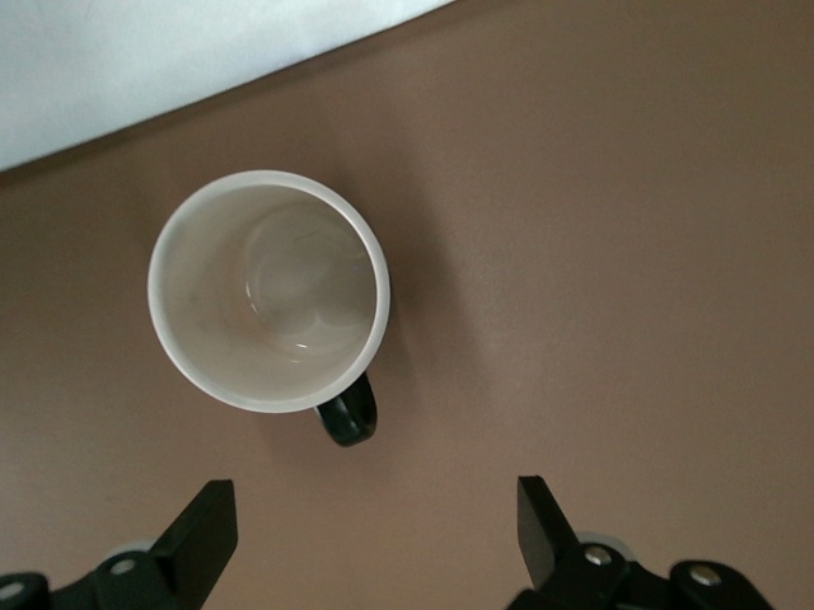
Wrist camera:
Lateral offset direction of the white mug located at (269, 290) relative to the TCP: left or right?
Left, judging by the image.
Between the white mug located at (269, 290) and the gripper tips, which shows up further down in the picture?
In the picture, the gripper tips appear further down.
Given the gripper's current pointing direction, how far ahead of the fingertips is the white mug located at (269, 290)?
The white mug located at (269, 290) is 121 millimetres ahead.
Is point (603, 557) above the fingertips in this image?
No.
